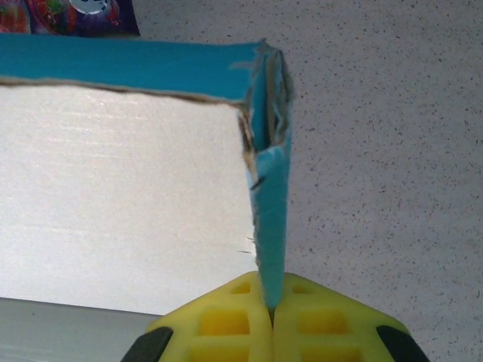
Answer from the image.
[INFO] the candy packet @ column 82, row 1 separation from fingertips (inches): 13.9
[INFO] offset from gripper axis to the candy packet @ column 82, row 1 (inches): left: 7.3, up: 3.1
